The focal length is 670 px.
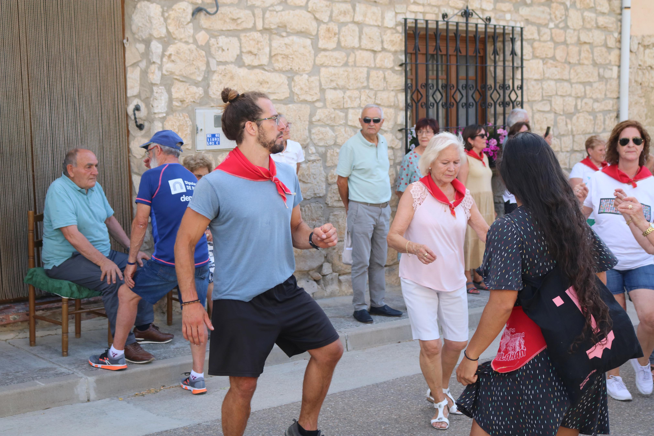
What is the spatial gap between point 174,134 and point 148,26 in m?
1.52

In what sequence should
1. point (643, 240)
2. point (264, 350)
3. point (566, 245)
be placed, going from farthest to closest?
point (643, 240) > point (264, 350) > point (566, 245)

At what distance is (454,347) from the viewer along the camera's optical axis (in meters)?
4.05

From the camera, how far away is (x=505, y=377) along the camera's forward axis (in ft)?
8.72

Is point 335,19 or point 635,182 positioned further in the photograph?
point 335,19

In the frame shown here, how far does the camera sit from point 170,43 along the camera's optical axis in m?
6.03

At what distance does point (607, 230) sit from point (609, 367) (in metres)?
2.15

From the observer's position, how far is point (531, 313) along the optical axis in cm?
256

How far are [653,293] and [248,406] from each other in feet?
8.93

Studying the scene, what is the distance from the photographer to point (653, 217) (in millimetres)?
4523

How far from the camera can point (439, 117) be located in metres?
8.20

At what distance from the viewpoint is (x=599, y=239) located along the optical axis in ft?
9.16

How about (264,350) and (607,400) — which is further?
(607,400)

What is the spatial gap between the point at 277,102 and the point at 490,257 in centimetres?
451

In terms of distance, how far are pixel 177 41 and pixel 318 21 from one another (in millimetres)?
1644

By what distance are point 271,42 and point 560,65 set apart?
4502 mm

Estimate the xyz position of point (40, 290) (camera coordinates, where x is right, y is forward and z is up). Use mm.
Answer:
(-2411, 5629, -606)

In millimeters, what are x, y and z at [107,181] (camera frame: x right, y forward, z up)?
(-1937, 5910, 321)

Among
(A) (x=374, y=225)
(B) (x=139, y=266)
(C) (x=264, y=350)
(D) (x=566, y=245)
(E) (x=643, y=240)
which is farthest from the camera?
(A) (x=374, y=225)

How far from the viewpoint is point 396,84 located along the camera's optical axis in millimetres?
7598

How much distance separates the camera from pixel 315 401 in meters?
3.34

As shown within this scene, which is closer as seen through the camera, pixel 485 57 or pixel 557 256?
pixel 557 256

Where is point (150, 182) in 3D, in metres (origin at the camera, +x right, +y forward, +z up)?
(-1.23, 4.68, 0.25)
